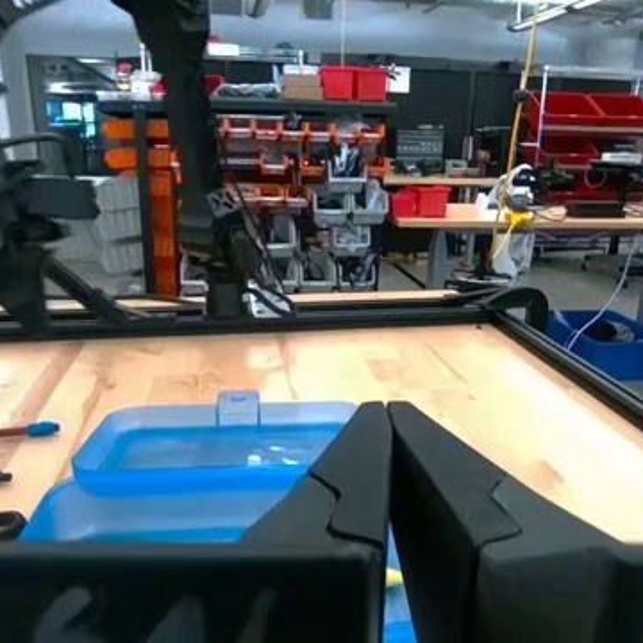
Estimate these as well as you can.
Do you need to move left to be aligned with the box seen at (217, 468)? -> Yes.
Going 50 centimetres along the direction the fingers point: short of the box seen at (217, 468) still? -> No.
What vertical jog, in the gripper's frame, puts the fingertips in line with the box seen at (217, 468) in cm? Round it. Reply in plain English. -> Around 19 centimetres down, I think.
